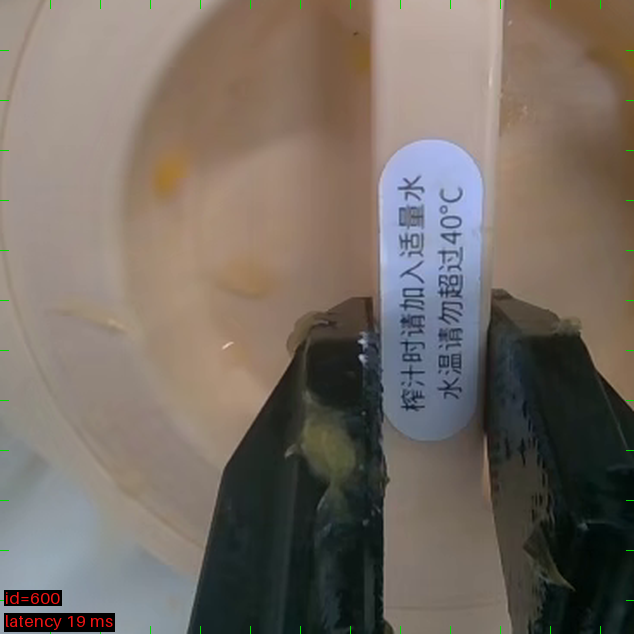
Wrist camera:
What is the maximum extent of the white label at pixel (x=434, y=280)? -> 0.041 m.
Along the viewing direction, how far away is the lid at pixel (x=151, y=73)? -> 0.092 m.
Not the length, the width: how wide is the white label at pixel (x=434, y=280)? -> 0.013 m.
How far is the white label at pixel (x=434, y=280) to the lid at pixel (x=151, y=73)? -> 0.047 m.
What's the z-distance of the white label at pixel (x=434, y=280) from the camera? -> 0.087 m.
